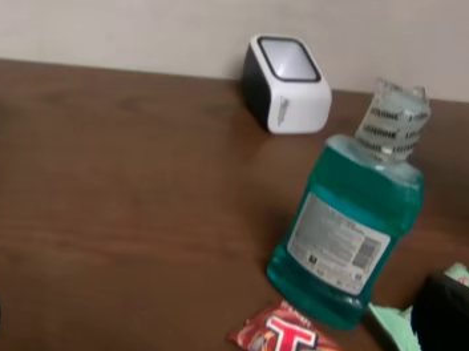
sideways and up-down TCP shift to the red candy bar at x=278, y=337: 4.9 centimeters to the right, 16.4 centimeters down
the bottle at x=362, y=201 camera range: 26.4 centimeters
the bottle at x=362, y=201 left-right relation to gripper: right
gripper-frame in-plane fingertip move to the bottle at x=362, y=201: 9.8 centimeters to the right, 7.5 centimeters down
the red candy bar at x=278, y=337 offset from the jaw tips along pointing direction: 12.6 centimeters
